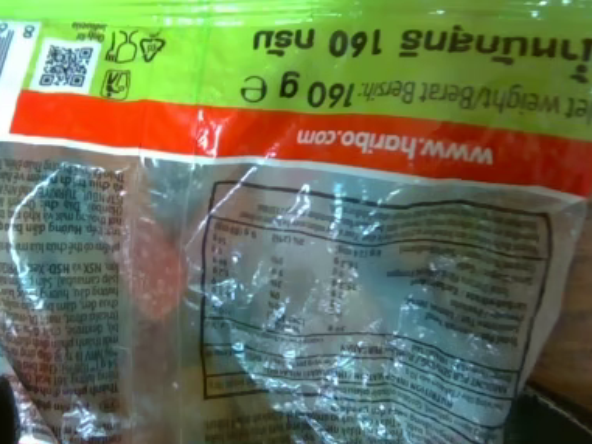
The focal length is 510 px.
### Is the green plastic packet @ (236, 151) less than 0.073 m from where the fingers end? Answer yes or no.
Yes.

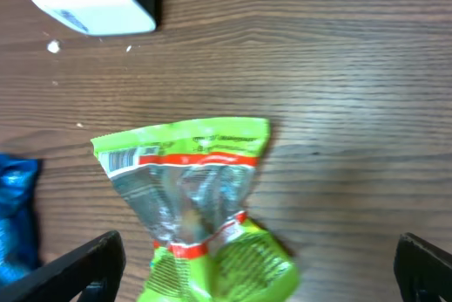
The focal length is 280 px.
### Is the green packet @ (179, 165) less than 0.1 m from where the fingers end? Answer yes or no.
No.

